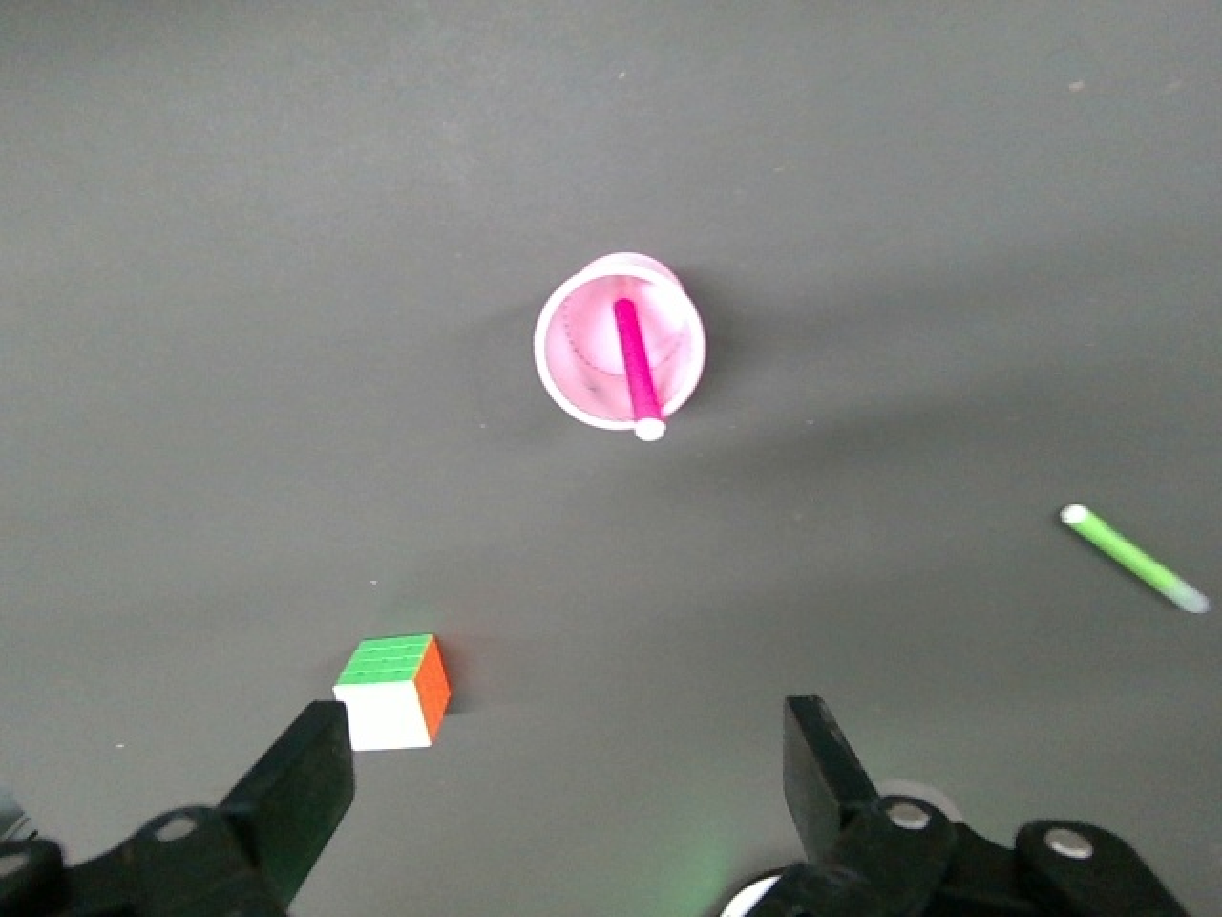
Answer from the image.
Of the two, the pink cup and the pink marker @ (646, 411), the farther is the pink cup.
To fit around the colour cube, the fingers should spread 3 inches.
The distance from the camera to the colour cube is 21 inches.
